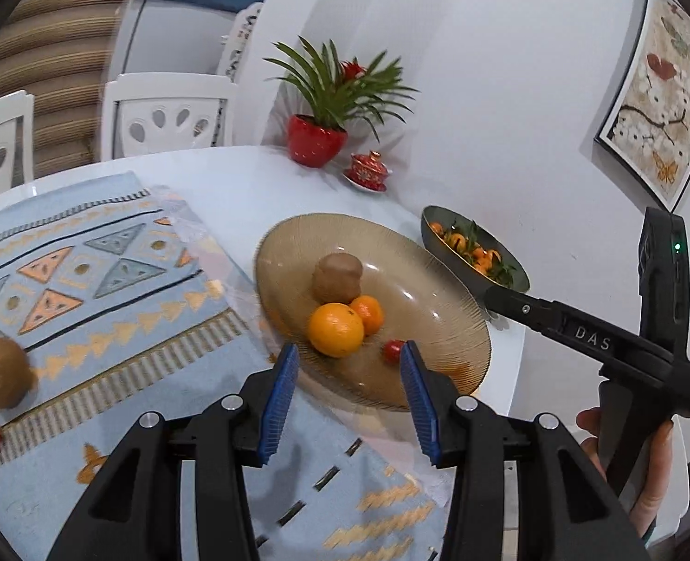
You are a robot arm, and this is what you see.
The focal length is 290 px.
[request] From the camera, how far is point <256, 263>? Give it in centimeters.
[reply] 24.1 cm
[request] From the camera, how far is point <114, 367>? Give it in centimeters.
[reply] 16.9 cm
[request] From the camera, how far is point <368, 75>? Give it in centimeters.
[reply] 56.3 cm
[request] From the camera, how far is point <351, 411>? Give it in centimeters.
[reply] 23.3 cm
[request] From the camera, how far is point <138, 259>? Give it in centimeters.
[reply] 25.2 cm
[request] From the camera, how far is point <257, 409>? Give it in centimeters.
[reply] 7.2 cm
